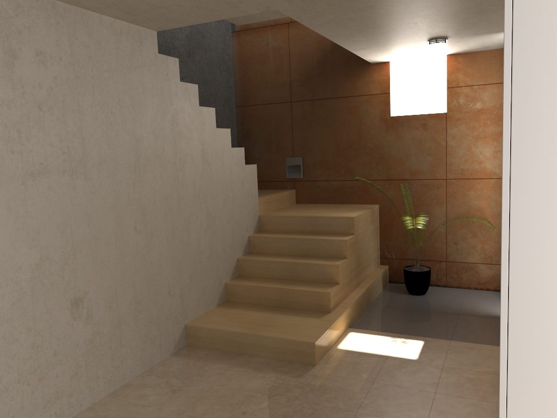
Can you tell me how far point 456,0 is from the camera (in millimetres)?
3171

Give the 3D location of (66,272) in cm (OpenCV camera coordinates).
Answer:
(-128, 39, 291)

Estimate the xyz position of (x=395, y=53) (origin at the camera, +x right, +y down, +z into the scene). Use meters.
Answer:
(1.18, -1.58, 4.88)

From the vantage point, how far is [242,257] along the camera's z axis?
4.79 metres

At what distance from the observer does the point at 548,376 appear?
1402mm

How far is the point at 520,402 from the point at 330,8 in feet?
8.70

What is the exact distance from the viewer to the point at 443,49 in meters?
4.81

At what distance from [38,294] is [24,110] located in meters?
1.03

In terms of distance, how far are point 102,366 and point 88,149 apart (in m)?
1.42

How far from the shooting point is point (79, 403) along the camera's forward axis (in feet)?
9.87

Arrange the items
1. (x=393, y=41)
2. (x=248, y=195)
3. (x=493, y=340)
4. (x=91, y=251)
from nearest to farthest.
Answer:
(x=91, y=251) → (x=493, y=340) → (x=393, y=41) → (x=248, y=195)

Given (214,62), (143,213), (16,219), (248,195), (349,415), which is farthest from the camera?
(214,62)

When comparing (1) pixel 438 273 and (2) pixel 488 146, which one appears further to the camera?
(1) pixel 438 273

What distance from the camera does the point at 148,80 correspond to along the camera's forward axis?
3.55m

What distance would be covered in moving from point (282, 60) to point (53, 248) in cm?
393

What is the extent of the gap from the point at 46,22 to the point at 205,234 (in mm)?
2085

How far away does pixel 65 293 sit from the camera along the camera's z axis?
9.53ft

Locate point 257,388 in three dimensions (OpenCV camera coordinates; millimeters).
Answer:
(-144, 1200, 3230)

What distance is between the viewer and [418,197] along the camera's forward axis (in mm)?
5408

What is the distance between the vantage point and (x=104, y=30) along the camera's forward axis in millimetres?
3159

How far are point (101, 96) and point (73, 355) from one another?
64.7 inches

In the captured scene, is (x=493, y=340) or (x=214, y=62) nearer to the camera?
(x=493, y=340)
